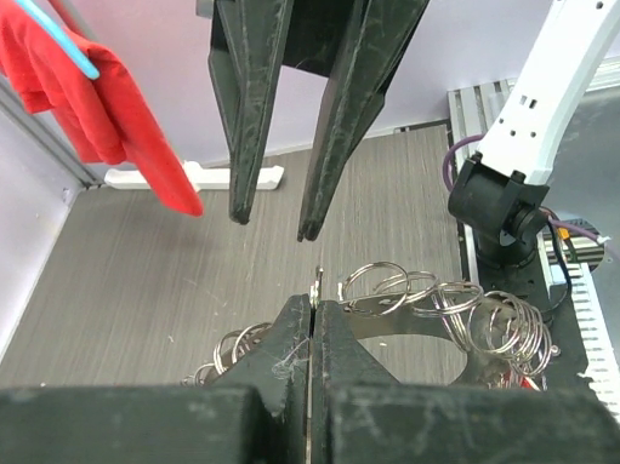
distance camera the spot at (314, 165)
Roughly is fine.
14 centimetres

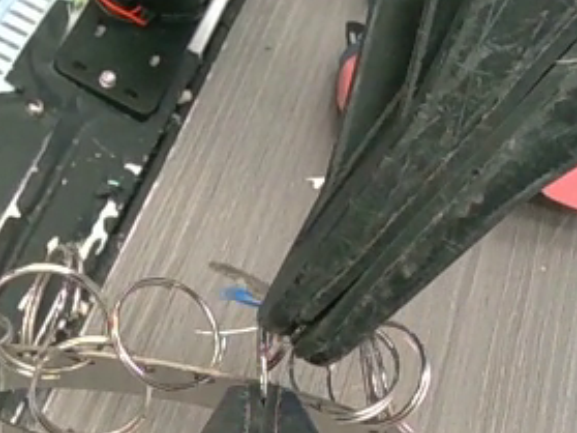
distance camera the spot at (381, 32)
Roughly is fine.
15 centimetres

